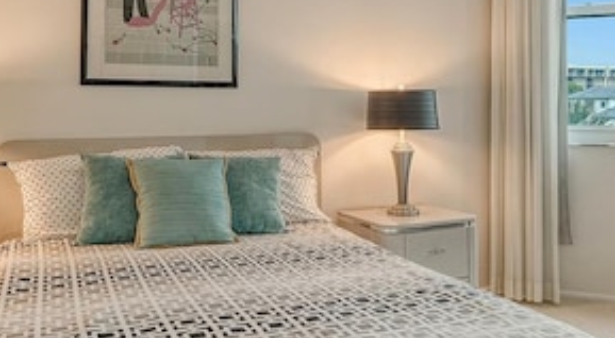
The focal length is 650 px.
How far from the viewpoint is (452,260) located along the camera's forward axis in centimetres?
330

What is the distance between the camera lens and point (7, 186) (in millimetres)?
2904

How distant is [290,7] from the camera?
3.41 meters

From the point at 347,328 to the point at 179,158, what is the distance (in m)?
1.38

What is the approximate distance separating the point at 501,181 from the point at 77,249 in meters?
2.43

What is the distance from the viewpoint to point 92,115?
306cm

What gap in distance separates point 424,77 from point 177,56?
4.83 feet

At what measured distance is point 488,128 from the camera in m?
3.94

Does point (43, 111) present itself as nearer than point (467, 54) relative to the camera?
Yes

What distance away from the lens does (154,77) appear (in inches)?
124

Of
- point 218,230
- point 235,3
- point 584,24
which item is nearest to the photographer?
point 218,230

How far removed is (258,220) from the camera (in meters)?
2.84

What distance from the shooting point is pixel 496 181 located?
387 cm

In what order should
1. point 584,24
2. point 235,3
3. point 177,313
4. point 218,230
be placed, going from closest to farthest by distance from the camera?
point 177,313 → point 218,230 → point 235,3 → point 584,24

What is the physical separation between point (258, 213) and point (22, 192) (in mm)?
1013

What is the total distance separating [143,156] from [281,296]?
121cm

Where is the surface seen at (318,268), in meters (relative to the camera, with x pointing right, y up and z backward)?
(0.04, -0.34, -2.29)

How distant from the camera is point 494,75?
383cm

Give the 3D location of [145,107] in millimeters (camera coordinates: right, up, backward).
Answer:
(-779, 307, -3152)

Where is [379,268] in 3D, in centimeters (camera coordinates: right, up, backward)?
(25, -34, -228)

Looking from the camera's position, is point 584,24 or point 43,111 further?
point 584,24

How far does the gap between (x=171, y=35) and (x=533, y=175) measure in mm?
2174

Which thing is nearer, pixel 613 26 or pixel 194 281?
pixel 194 281
